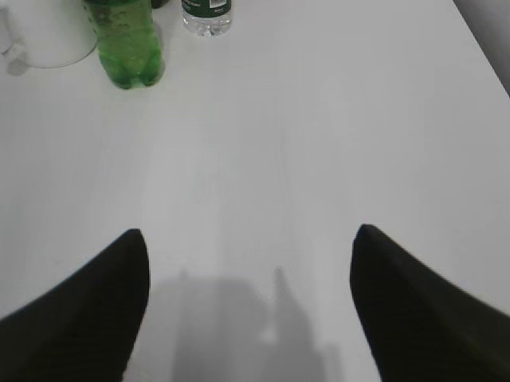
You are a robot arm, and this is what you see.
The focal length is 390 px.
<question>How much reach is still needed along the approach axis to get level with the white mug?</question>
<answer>11.8 inches</answer>
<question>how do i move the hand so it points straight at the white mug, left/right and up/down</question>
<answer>7.2 inches to the left, 1.7 inches up</answer>
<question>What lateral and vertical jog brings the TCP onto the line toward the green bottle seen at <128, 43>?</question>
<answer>4.1 inches to the left, 1.4 inches up</answer>
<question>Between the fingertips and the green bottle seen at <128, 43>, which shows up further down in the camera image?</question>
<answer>the fingertips</answer>
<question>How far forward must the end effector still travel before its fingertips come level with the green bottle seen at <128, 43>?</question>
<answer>10.6 inches</answer>
